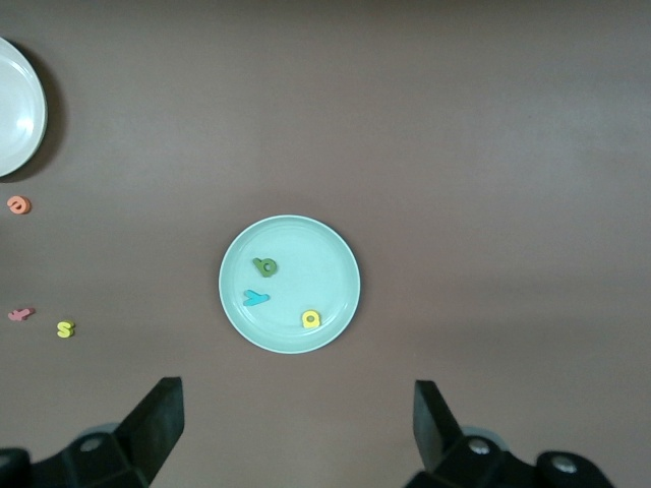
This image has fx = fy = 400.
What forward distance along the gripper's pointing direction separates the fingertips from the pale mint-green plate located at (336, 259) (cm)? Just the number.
40.0
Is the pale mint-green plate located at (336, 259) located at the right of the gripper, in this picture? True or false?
True
